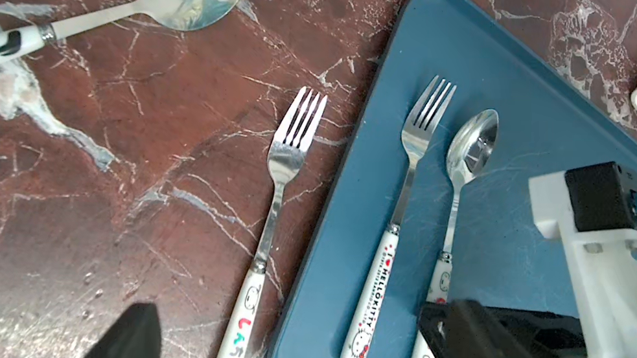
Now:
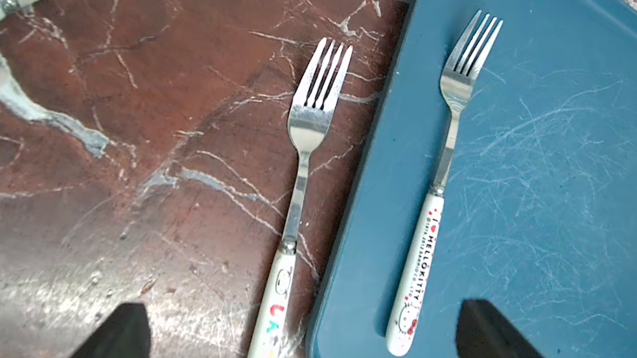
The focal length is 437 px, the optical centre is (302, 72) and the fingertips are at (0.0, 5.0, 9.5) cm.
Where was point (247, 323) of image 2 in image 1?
[217, 334]
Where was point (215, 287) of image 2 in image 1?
[190, 298]
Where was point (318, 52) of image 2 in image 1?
[298, 98]
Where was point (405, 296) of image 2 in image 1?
[360, 322]
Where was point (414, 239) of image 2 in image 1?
[370, 271]
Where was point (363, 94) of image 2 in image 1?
[335, 138]
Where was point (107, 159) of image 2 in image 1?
[111, 173]
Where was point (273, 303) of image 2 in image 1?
[241, 317]
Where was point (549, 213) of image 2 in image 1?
[493, 260]
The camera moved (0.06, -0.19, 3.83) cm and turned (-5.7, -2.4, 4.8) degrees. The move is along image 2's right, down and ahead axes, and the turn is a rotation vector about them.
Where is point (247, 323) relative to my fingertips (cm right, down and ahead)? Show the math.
In image 1: (217, 334)
Lens distortion: small
Corrected for the turn = (217, 334) rotated by (5.7, 2.4, -4.8) degrees = (259, 282)
Shift in y = 282 - 323 = -41 px
Pixels from centre = 282 - 72 = 210 px
Depth = (focal length * move down - pixels from centre * move ahead) / shift = (437 * (-0.19) - 210 * 3.83) / (-41) = (-83.03 - 804.3) / (-41) = -887.33 / (-41) = 21.6 cm
Right of the camera ≈ -2.7 cm
Down from the camera ≈ 11.6 cm
Offset = (right, down, depth) - fingertips = (-2.7, 11.6, 21.6) - (0.0, 5.0, 9.5) = (-2.7, 6.6, 12.1) cm
Between the fingers? no
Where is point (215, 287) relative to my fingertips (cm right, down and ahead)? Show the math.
In image 1: (190, 298)
Lens distortion: small
Corrected for the turn = (190, 298) rotated by (5.7, 2.4, -4.8) degrees = (230, 251)
Shift in y = 251 - 287 = -36 px
Pixels from centre = 251 - 72 = 179 px
Depth = (focal length * move down - pixels from centre * move ahead) / shift = (437 * (-0.19) - 179 * 3.83) / (-36) = (-83.03 - 685.57) / (-36) = -768.6 / (-36) = 21.4 cm
Right of the camera ≈ -4.3 cm
Down from the camera ≈ 9.9 cm
Offset = (right, down, depth) - fingertips = (-4.3, 9.9, 21.4) - (0.0, 5.0, 9.5) = (-4.3, 4.9, 11.9) cm
Between the fingers? no
